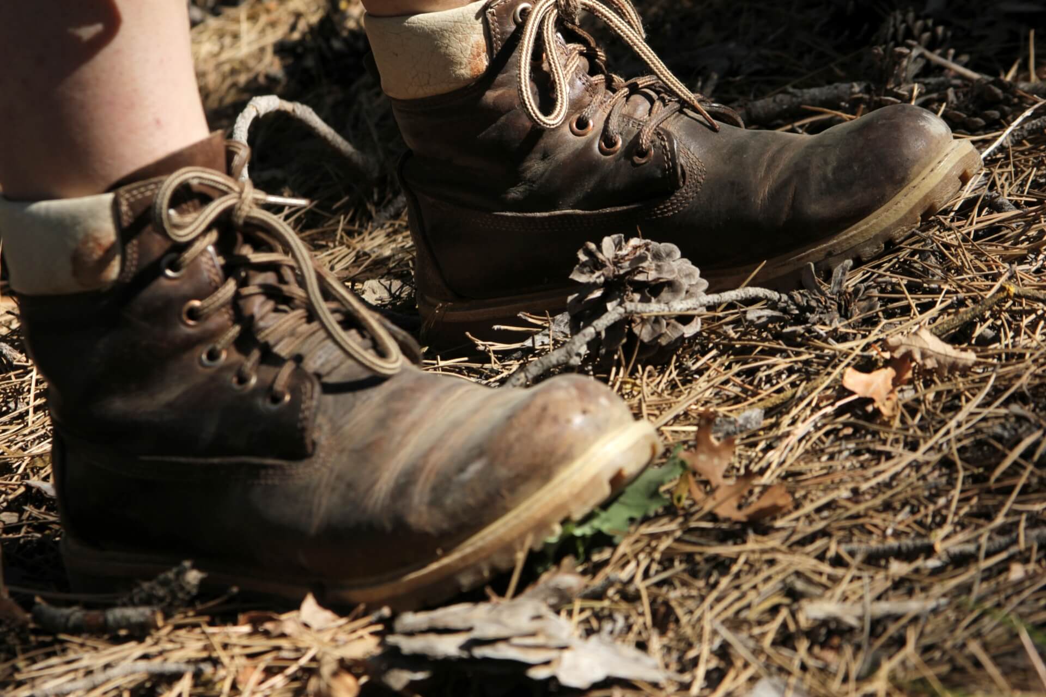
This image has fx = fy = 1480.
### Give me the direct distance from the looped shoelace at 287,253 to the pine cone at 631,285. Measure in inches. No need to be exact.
I'd say 8 inches.

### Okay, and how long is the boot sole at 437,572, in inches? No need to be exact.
Approximately 10 inches.

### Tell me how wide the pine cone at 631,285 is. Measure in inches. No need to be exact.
Something like 3 inches.

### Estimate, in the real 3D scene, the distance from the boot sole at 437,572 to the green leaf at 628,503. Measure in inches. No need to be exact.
Best guess: 4 inches.

